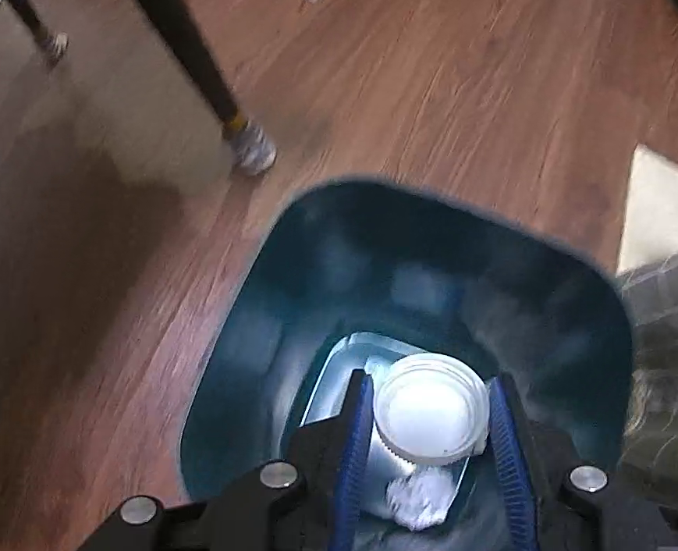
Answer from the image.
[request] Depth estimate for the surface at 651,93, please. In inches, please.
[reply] 26.7 in
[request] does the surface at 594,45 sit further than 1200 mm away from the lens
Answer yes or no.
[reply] no
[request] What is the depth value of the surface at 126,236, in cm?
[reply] 59.5 cm
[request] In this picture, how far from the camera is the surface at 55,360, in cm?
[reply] 53.6 cm
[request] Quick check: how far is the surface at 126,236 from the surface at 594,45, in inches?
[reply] 33.3 in
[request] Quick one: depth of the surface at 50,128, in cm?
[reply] 67.3 cm
